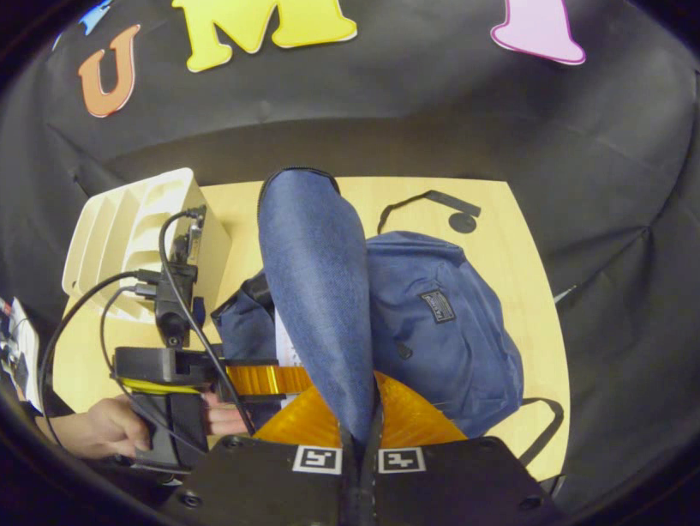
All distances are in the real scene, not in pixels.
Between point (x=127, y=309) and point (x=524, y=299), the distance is 0.75 metres.
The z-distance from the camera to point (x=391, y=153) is 0.54 metres.
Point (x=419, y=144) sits 0.51 metres from the camera.
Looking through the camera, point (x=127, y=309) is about 0.43 metres away.
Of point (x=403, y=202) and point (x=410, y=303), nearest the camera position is point (x=410, y=303).
